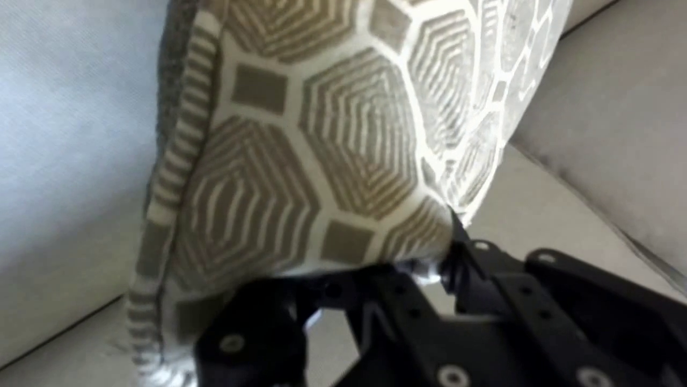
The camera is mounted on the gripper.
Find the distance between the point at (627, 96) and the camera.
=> 54.7cm
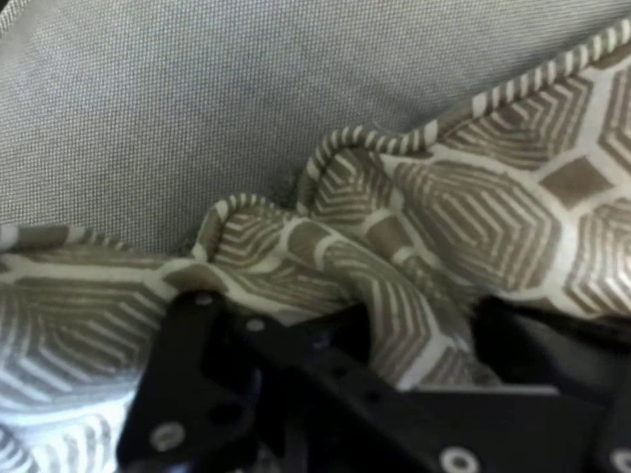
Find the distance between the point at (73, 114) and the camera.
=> 17.9cm
